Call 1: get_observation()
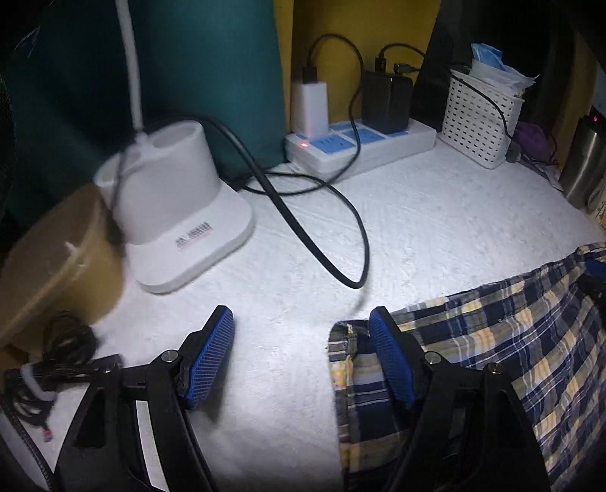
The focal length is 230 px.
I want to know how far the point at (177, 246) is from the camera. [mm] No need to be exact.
154 millimeters
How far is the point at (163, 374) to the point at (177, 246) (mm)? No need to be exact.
114 millimeters
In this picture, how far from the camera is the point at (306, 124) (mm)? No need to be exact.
204 millimeters
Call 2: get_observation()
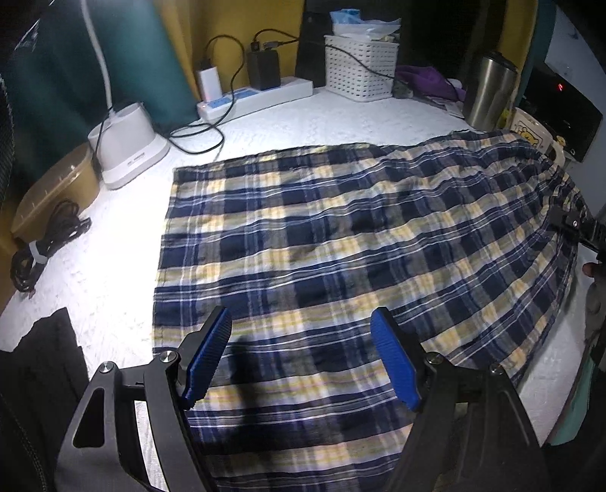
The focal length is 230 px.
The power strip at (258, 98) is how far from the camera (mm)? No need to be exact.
287 millimeters
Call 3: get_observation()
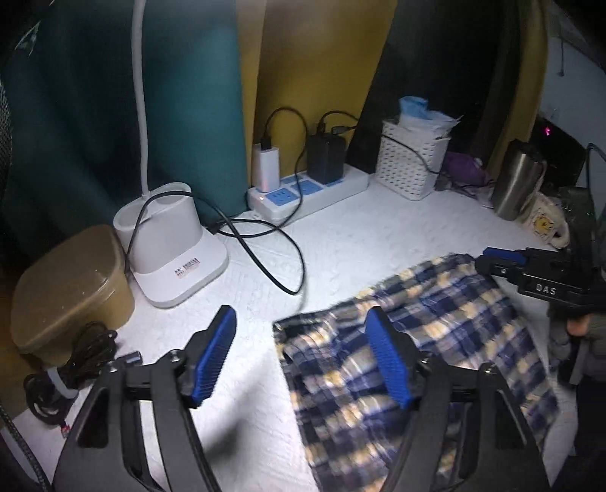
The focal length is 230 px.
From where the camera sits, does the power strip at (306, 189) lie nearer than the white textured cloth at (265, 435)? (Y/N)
N
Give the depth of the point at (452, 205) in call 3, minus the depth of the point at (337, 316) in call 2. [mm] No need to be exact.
226 millimeters
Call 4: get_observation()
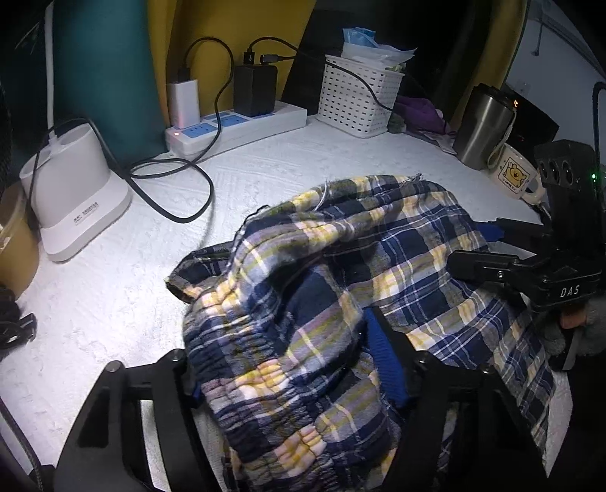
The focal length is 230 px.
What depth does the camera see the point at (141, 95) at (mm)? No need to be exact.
138 millimeters
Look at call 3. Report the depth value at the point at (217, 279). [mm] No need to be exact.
223 millimeters
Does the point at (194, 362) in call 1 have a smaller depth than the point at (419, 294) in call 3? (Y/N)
Y
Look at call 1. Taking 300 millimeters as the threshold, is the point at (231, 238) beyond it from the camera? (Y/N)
N
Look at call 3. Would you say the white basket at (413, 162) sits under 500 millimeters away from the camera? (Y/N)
Y
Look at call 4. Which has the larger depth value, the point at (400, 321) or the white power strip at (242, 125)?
The white power strip at (242, 125)
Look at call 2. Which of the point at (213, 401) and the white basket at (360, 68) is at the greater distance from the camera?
The white basket at (360, 68)
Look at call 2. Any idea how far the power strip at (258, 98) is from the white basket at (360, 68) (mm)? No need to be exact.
166 millimeters
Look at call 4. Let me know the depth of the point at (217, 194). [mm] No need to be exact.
186 millimeters
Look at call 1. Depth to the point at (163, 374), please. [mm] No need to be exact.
61 millimeters
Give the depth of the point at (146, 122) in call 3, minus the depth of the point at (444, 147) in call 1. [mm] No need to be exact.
-114 millimeters
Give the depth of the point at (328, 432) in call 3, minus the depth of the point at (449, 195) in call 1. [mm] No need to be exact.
-64 millimeters
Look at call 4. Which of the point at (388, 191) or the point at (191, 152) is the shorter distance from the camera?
The point at (388, 191)
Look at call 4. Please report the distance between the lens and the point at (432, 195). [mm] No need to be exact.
162 millimeters
